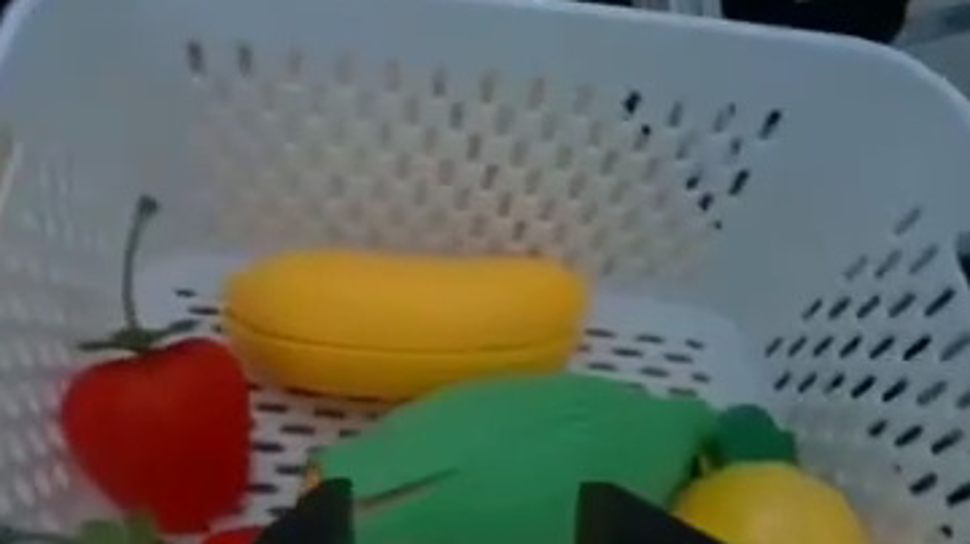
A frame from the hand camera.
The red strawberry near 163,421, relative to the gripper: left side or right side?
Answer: left
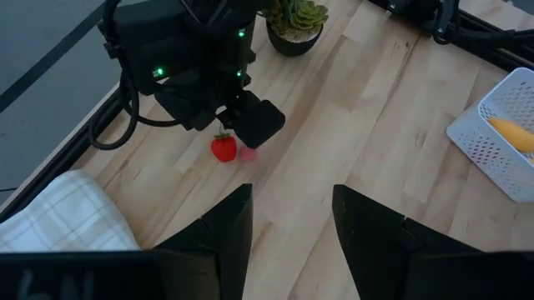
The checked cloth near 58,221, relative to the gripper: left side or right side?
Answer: left
